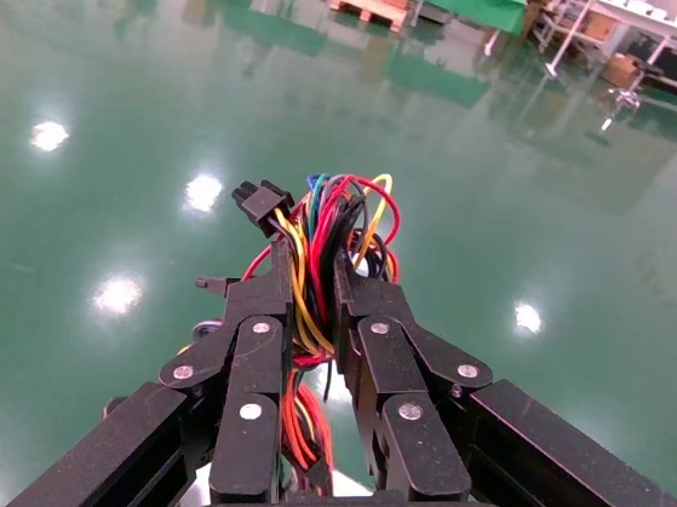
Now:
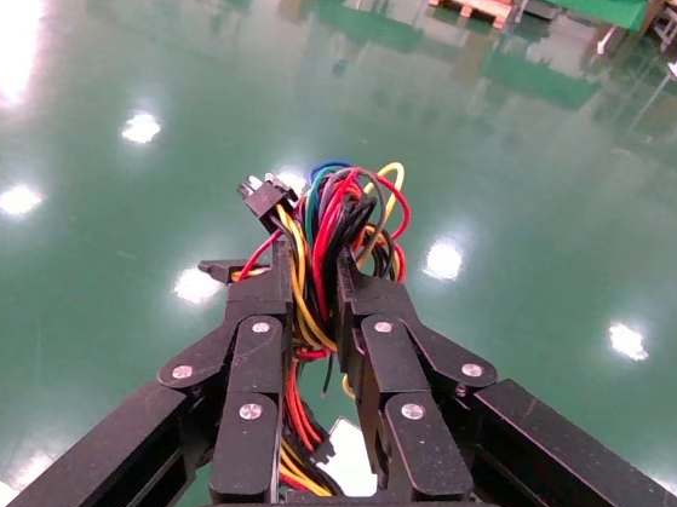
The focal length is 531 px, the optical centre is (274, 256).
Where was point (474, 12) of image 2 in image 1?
[372, 17]
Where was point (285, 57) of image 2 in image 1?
[190, 62]
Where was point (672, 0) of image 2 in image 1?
[546, 6]
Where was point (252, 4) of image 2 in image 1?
[157, 8]
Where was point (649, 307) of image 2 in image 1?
[543, 292]
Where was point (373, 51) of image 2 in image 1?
[281, 54]
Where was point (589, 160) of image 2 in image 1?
[482, 154]
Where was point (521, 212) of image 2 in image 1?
[421, 206]
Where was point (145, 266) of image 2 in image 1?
[47, 280]
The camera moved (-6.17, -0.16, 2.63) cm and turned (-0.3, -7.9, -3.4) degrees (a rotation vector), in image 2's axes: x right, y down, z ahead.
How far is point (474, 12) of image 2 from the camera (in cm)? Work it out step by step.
In image 1: (372, 17)
Lens distortion: small
With the camera's turn undone = (372, 17) rotated by (0.3, 7.9, 3.4) degrees = (465, 13)
Disparity in x = 465 - 474 = -9 px, too small to triangulate
Depth ~ 548.0 cm
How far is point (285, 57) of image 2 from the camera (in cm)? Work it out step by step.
In image 1: (190, 62)
Lens distortion: small
With the camera's turn undone = (190, 62) rotated by (0.3, 7.9, 3.4) degrees = (275, 58)
Disparity in x = 275 - 285 = -10 px
Pixels from centre = 275 - 274 = 1 px
Depth = (focal length * move right - pixels from centre * move ahead) / disparity = (531 * (-6.17) - 1 * 2.63) / (-10) = (-3276.27 - 2.63) / (-10) = -3278.9 / (-10) = 327.9 cm
